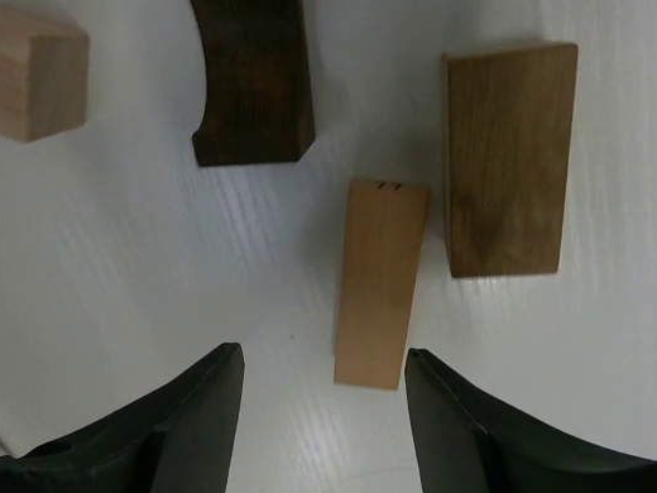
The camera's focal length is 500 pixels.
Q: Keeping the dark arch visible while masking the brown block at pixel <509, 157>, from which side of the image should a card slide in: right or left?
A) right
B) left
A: A)
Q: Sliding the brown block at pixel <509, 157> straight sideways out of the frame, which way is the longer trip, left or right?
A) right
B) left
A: B)
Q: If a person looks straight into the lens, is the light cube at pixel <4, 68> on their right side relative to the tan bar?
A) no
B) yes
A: B)
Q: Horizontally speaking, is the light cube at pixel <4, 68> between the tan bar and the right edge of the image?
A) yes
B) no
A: B)
